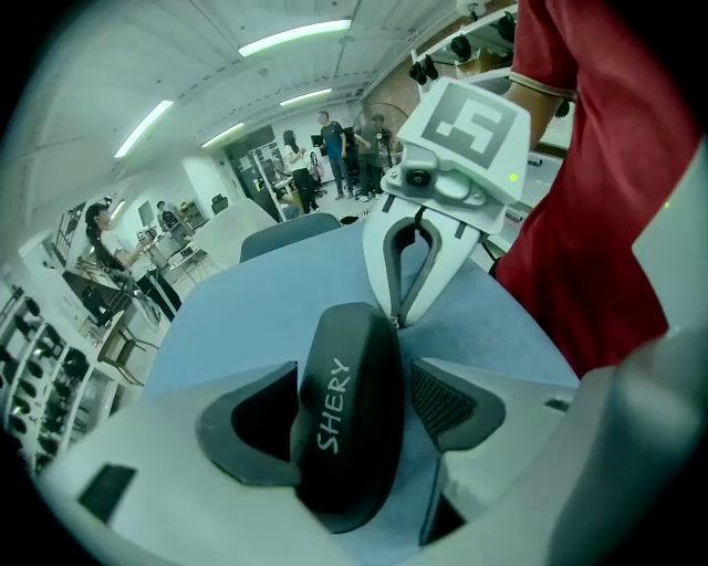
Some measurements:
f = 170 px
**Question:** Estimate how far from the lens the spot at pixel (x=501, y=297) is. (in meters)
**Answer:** The spot at pixel (x=501, y=297) sits about 0.155 m away.

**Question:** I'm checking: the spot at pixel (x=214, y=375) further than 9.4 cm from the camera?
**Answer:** Yes

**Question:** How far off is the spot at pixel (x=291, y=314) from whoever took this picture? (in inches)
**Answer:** I'd say 8.4 in.

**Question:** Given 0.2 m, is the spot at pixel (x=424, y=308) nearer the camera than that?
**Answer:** Yes

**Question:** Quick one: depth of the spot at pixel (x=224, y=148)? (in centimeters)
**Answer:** Maybe 342.9 cm.

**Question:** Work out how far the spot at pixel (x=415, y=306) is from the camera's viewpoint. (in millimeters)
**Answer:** The depth is 135 mm.

